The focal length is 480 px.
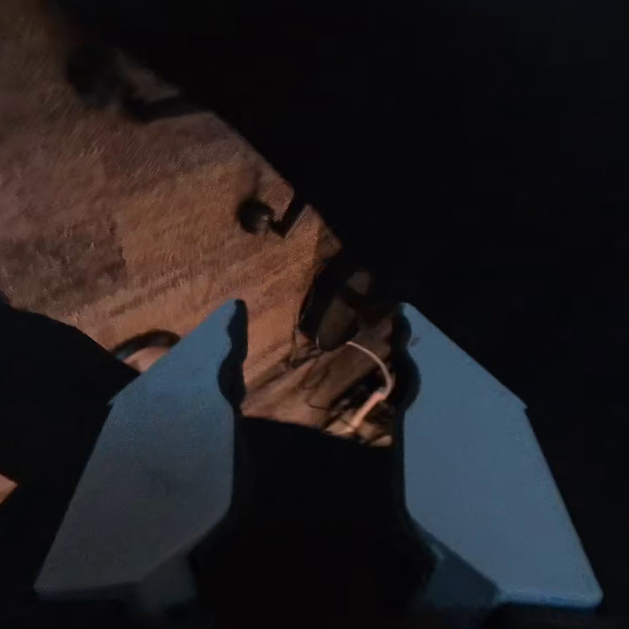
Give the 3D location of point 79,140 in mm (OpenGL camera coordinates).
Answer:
(-308, 226, -664)

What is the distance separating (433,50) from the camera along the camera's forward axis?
0.728 feet

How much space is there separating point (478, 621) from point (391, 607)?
10.6 cm

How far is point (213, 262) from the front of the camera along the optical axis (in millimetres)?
1006

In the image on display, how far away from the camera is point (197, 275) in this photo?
995 mm

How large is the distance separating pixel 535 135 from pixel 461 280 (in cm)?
6.5

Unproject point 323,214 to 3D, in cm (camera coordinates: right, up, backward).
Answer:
(0.7, 6.2, -31.3)

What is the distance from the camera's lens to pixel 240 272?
109.5 centimetres

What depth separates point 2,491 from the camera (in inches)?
36.69

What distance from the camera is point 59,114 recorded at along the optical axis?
0.627m

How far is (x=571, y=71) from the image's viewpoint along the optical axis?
186 mm

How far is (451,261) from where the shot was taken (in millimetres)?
227
